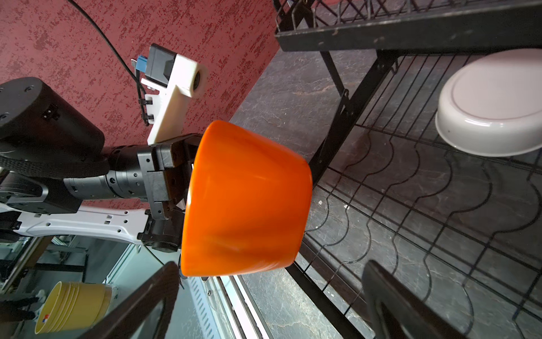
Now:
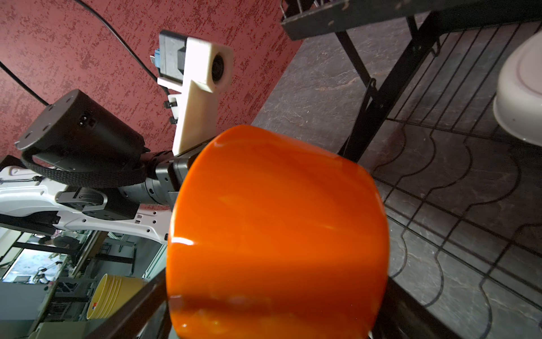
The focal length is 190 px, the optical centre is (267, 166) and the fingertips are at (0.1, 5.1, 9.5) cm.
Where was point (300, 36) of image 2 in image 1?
[292, 50]
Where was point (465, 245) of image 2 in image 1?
[414, 230]
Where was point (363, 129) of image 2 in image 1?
[336, 133]
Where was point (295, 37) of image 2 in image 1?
[286, 49]
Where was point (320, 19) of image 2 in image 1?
[312, 39]
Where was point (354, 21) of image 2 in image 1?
[341, 45]
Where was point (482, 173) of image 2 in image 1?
[426, 173]
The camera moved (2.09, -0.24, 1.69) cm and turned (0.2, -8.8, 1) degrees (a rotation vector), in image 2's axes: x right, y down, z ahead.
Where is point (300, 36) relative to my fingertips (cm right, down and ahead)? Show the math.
Same point in image 1: (292, 50)
Lens distortion: small
Corrected for the turn = (292, 50) rotated by (-0.2, 8.8, -1) degrees = (320, 47)
Parallax in x = 320 - 300 = 20 px
Pixels from centre = 320 - 267 = 53 px
Depth = (focal length · move right - pixels from centre · move ahead) / parallax = (190 · 2.09 - 53 · 1.69) / 20 = (397.1 - 89.57) / 20 = 307.53 / 20 = 15.4 cm
Right of the camera ≈ 2.7 cm
Down from the camera ≈ -9.8 cm
Offset = (right, down, depth) - fingertips = (2.7, -9.8, 15.4) - (0.1, 5.1, 9.5) = (2.6, -14.9, 5.9) cm
Between the fingers? no
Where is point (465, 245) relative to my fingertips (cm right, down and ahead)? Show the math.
Same point in image 1: (414, 230)
Lens distortion: small
Corrected for the turn = (414, 230) rotated by (-0.2, 8.8, -1) degrees = (469, 237)
Parallax in y = 237 - 245 = -8 px, too small to triangulate
Estimated depth ≈ 19.6 cm
Right of the camera ≈ 20.5 cm
Down from the camera ≈ 7.6 cm
Offset = (right, down, depth) - fingertips = (20.5, 7.6, 19.6) - (0.1, 5.1, 9.5) = (20.4, 2.5, 10.1) cm
Between the fingers? no
